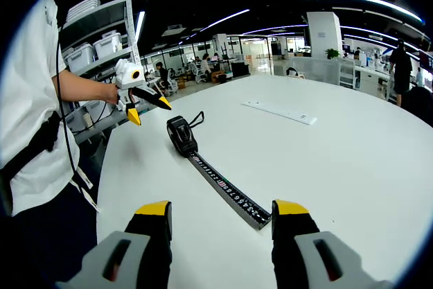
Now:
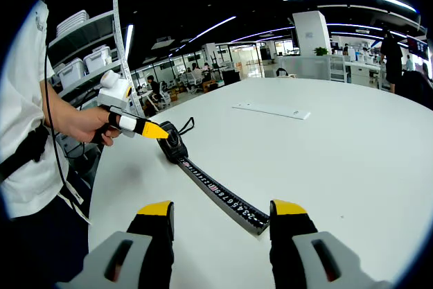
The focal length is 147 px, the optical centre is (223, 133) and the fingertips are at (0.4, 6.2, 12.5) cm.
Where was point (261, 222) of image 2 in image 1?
[263, 219]
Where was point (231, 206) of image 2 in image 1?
[237, 202]
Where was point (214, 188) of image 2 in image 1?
[222, 185]
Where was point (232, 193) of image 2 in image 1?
[239, 190]
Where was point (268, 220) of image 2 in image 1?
[269, 217]
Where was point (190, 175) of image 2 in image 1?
[199, 170]
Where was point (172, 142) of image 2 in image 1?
[184, 137]
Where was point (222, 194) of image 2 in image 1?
[229, 190]
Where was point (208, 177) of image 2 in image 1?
[217, 173]
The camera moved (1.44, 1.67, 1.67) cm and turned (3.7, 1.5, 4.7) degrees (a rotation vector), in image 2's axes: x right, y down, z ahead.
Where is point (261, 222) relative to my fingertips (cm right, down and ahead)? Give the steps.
In image 1: (263, 219)
Lens distortion: too large to triangulate
Estimated depth: about 14.2 cm
Right of the camera: about 4.5 cm
Down from the camera: about 10.3 cm
From the fingertips = (right, down, depth) - fingertips = (4.5, 10.3, 14.2) - (0.4, 6.2, 12.5) = (4.1, 4.1, 1.7) cm
Is that point where the fingertips would close? no
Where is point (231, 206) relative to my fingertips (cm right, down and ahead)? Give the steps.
In image 1: (237, 202)
Lens distortion: small
Corrected for the turn = (237, 202) rotated by (-3.7, -1.5, -4.7) degrees = (240, 212)
Parallax in x = 240 - 231 = 9 px, too small to triangulate
Estimated depth: about 17.4 cm
Right of the camera: about 1.1 cm
Down from the camera: about 9.6 cm
From the fingertips = (right, down, depth) - fingertips = (1.1, 9.6, 17.4) - (0.4, 6.2, 12.5) = (0.7, 3.4, 4.9) cm
Is that point where the fingertips would close? no
